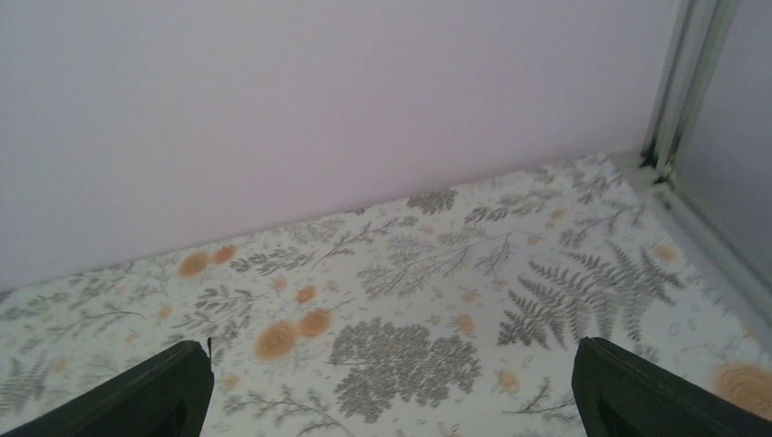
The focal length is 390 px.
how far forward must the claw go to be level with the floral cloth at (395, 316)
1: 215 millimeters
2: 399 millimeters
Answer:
1
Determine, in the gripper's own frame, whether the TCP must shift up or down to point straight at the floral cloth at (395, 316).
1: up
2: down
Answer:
2
